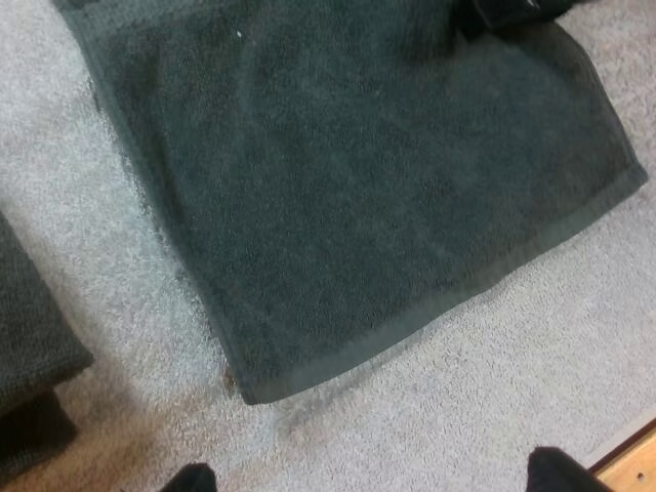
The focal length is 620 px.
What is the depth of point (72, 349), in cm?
26.1
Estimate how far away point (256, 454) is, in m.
0.30
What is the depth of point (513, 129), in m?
0.36
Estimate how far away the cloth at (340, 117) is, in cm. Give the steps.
Physical span ≈ 23.1 cm
Opposite edges: (155, 208), (519, 31)
Span in the image = √((519 - 155)² + (208 - 31)²) = 405 px
Depth = focal length × physical span / span in the image = 620 × 23.1 / 405 = 35.4 cm
